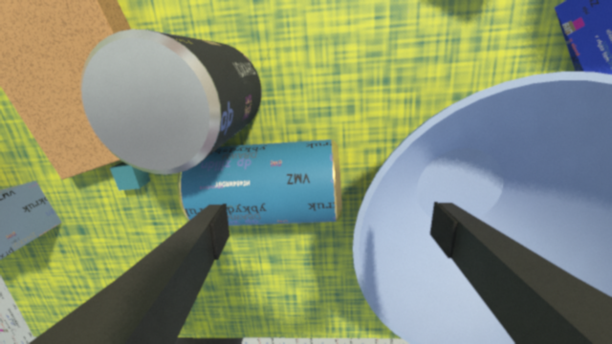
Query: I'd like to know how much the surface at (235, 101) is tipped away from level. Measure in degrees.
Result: approximately 90°
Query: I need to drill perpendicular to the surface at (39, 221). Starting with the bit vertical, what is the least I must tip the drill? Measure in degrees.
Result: approximately 90°
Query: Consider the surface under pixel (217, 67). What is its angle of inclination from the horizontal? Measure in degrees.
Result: approximately 90°
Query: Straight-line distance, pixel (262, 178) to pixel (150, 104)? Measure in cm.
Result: approximately 9 cm
